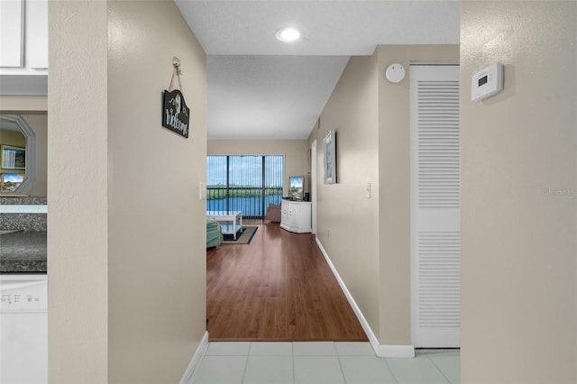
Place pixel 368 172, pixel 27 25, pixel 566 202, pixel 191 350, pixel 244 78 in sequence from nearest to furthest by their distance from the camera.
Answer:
pixel 566 202 → pixel 27 25 → pixel 191 350 → pixel 368 172 → pixel 244 78

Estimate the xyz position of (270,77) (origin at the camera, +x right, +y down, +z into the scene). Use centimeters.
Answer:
(-23, -140, 350)

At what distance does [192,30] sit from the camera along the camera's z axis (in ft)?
6.00

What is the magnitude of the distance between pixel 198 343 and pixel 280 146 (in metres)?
6.87

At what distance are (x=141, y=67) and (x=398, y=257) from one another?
1921 mm

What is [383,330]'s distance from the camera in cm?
204

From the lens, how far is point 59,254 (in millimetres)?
985

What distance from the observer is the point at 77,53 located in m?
0.97

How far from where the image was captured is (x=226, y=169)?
930cm

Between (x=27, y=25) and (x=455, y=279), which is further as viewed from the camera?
(x=455, y=279)

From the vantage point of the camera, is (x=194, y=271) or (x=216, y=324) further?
(x=216, y=324)

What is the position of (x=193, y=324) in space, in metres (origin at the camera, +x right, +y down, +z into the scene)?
(-0.63, 0.88, 1.88)

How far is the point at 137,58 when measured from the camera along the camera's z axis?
1.14m

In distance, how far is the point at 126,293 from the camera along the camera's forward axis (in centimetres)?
108

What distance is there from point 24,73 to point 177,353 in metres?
1.52

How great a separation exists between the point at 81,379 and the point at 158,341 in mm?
373

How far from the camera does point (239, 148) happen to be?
8.43 metres

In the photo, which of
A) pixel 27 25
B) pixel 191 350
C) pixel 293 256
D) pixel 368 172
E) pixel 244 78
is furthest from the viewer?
pixel 293 256

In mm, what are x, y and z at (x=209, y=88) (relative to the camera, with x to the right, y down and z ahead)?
(-1084, -1419, 3916)

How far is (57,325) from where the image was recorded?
3.25 feet

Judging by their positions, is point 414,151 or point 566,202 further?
point 414,151

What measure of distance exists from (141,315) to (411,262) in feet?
5.76

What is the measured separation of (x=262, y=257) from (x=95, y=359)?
3652 mm
